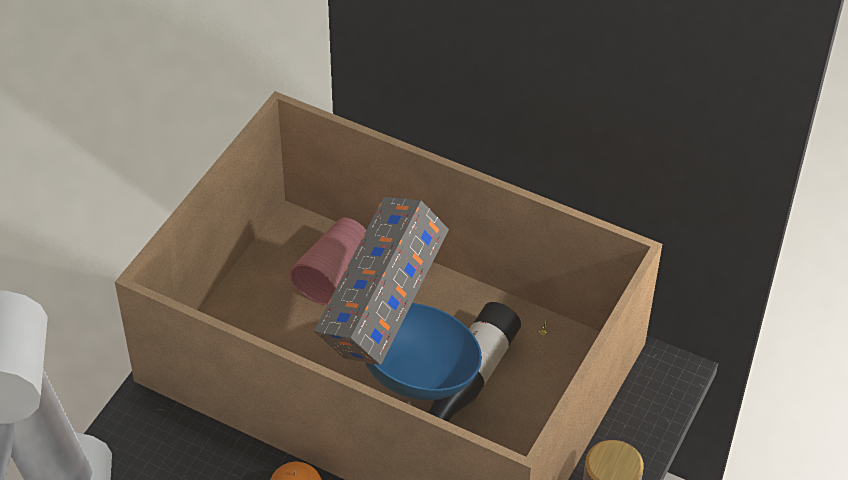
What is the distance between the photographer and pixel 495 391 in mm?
2443

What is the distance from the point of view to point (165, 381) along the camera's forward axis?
94.74 inches

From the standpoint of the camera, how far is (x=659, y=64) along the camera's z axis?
7.955ft

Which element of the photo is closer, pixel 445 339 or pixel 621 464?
pixel 621 464

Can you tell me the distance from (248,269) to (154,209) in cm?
95.2

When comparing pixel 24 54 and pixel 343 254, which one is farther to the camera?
pixel 24 54

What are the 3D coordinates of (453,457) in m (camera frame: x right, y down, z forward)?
(0.036, 0.269, 2.175)

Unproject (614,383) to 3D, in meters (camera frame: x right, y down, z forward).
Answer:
(0.260, 0.196, 2.400)

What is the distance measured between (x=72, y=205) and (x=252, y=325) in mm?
1093

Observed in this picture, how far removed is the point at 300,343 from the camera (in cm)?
249.4

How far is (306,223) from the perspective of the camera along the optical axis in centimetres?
264.0

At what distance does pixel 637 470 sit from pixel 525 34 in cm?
65.7

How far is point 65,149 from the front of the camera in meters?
3.590

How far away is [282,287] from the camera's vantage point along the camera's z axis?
256.0cm

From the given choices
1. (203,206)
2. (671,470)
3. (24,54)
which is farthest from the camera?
(24,54)

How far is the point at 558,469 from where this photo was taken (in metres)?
2.266

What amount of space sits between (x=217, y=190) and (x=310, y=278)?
209 mm

